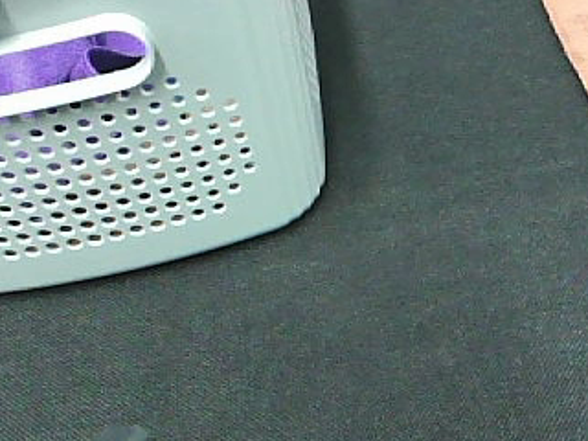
**Estimate the camera's range to pixel [215, 250]. Roughly is fine.**
Around 477 millimeters.

**Depth to pixel [199, 65], please. Roughly is fine.**
It's 377 millimeters away.

**What is the distance between pixel [513, 239] and pixel [215, 250], measured point to point? Roughly is fine.**
Looks like 154 millimeters.

**how far apart pixel [199, 65] and pixel [129, 379]
Roughly is fine.**
~153 millimeters

